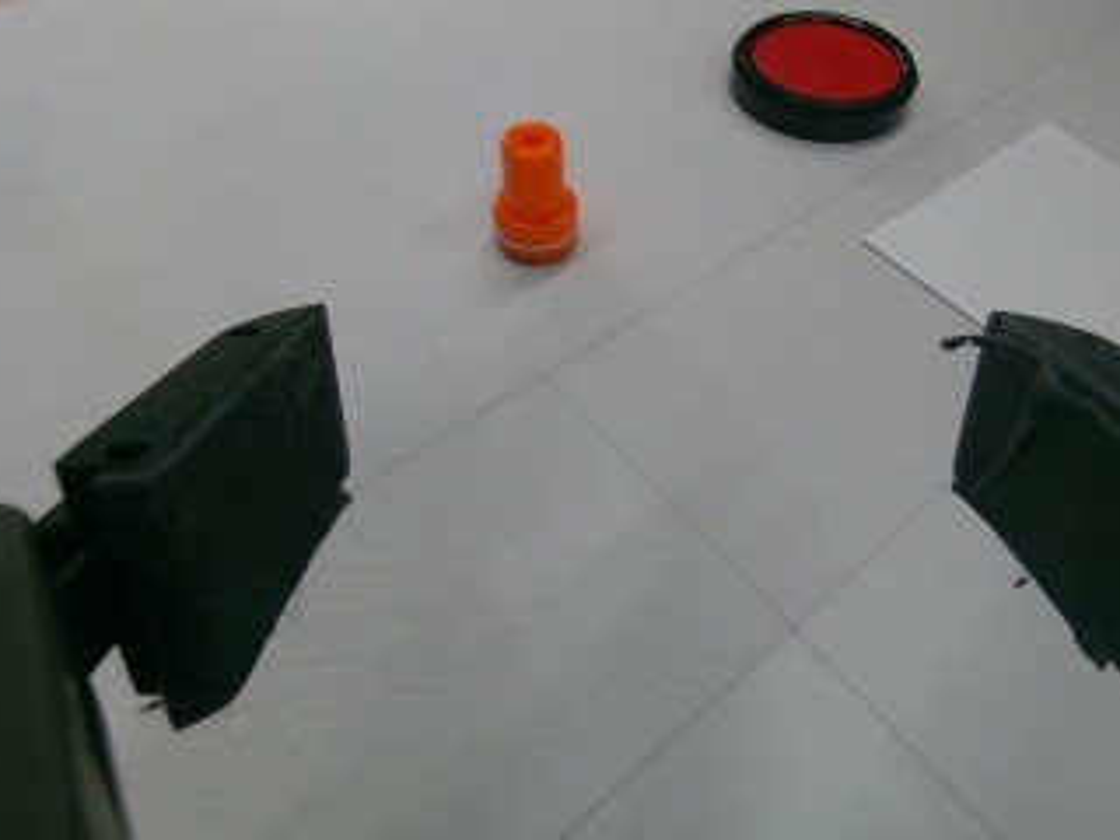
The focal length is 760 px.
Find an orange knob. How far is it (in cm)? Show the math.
Position in the image: (533, 201)
Opposite edges: (535, 124), (535, 264)
Apparent span = 264 - 124 = 140 px
Actual span: about 3.9 cm
Depth = focal length * actual span / apparent span = 760 * 3.9 / 140 = 21.2 cm
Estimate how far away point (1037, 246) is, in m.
0.24
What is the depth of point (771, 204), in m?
0.25
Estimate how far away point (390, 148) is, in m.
0.26
